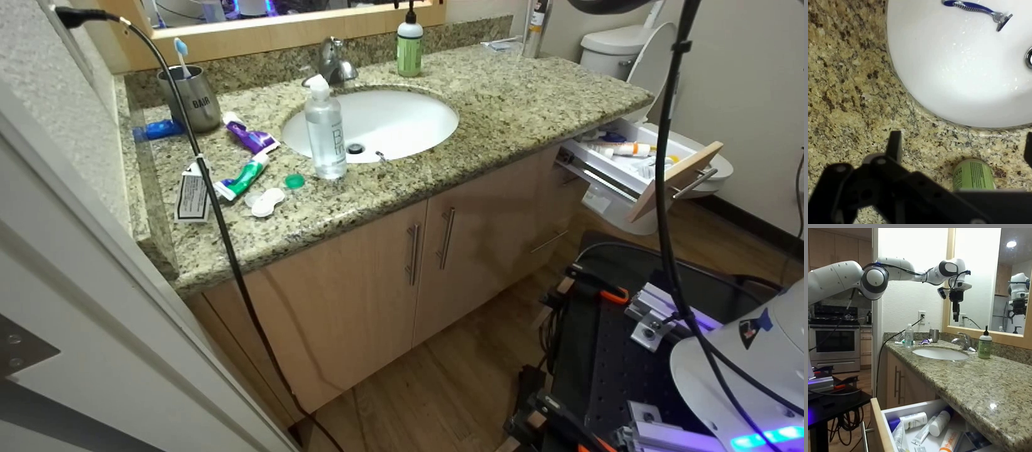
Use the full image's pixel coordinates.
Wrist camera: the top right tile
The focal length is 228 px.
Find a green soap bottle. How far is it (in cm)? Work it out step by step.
Position in the image: (974, 175)
Endpoints: (953, 174), (992, 174)
Size in pixels = 992 - 953 = 39 px
True size ≈ 6.2 cm
Depth = focal length * true size / size in pixels = 228 * 6.2 / 39 = 36.2 cm
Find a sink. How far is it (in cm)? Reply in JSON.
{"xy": [956, 84], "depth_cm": 46.9}
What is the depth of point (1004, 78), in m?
0.48
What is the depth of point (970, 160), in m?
0.38
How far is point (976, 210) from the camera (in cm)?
7.5
